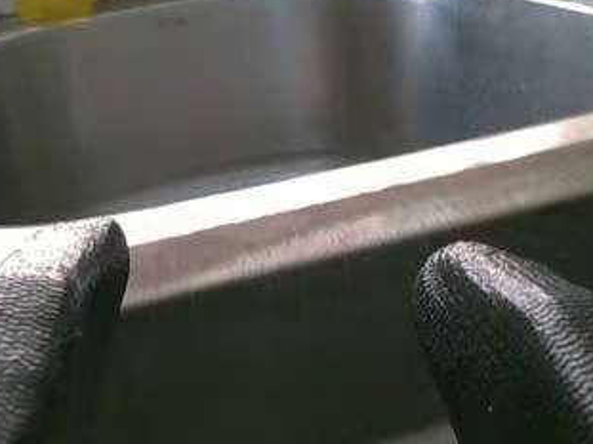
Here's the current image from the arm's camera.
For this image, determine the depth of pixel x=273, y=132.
about 74.4 centimetres
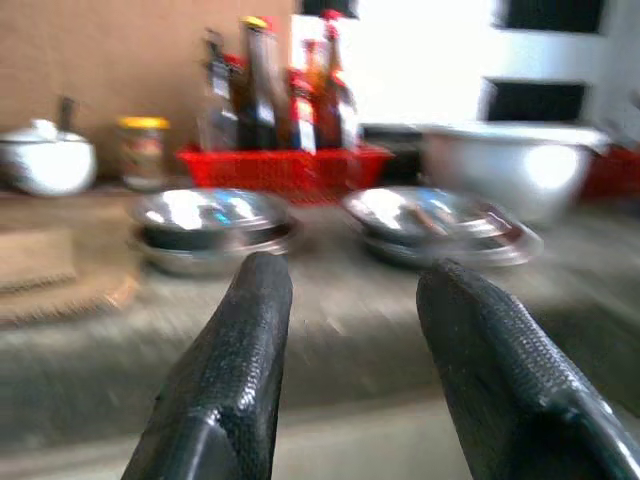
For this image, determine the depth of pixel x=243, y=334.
about 6.5 centimetres
